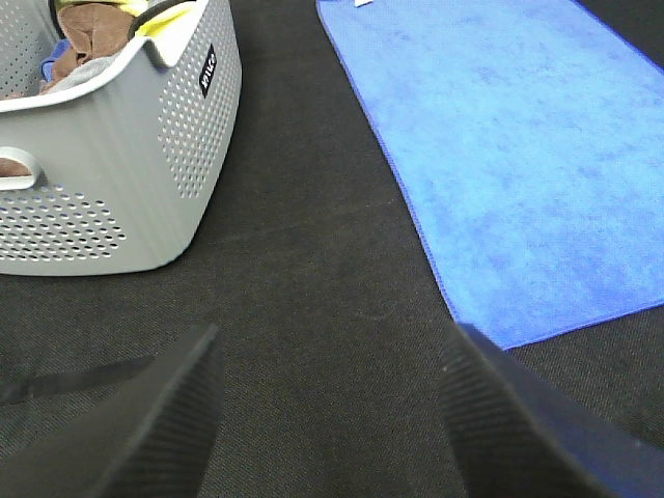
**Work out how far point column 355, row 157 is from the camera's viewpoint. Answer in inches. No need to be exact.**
The camera is 20 in from point column 355, row 157.

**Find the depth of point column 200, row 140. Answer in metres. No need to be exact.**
That's 0.45 m.

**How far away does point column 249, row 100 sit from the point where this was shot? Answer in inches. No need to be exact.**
Its depth is about 23 in.

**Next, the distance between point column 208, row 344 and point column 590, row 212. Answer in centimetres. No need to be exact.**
My estimate is 43 cm.

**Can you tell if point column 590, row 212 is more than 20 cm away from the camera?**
yes

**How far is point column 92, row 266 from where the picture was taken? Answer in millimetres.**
426 mm from the camera.

